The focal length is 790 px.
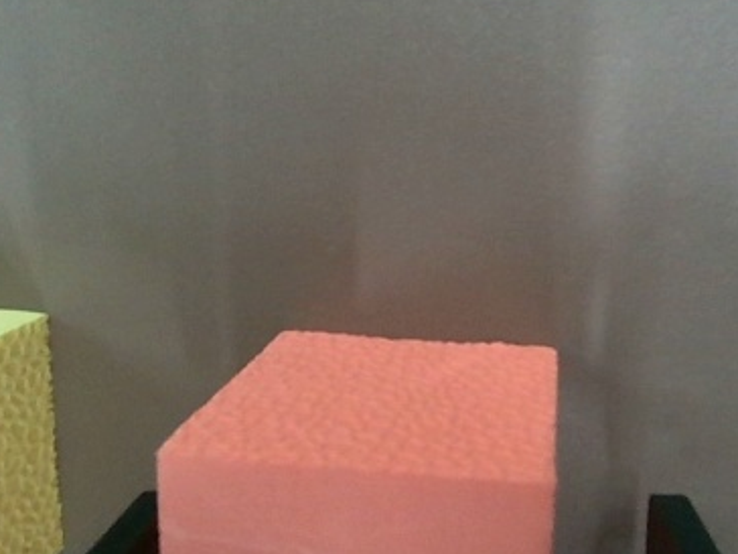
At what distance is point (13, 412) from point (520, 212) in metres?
0.117

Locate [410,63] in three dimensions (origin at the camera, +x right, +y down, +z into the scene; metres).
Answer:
(0.008, -0.043, 0.156)

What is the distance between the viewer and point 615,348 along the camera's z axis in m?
0.161

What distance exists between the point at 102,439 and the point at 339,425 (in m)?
0.088

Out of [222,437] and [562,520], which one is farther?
[562,520]

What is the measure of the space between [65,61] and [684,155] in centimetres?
13.0

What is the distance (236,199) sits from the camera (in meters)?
0.171

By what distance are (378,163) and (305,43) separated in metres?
0.028

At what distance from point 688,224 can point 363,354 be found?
0.070 metres

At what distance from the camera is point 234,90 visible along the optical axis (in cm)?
16.5

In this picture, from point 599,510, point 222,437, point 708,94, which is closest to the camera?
point 222,437

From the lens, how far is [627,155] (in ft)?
0.495

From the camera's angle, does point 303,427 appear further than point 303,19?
No

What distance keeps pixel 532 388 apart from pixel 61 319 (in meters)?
0.110

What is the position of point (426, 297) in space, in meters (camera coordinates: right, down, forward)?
(0.013, 0.004, 0.167)

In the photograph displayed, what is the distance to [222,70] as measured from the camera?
6.50 inches

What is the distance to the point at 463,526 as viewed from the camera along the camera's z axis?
112 millimetres

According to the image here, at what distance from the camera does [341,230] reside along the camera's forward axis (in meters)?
0.168

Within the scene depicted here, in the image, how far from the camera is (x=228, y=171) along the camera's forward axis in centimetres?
17.0

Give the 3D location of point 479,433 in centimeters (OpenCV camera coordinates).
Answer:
(1.8, 2.5, 12.5)

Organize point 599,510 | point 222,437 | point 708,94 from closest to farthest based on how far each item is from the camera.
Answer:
point 222,437
point 708,94
point 599,510

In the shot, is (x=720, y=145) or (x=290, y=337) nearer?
(x=720, y=145)

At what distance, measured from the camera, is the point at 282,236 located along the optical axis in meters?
0.171
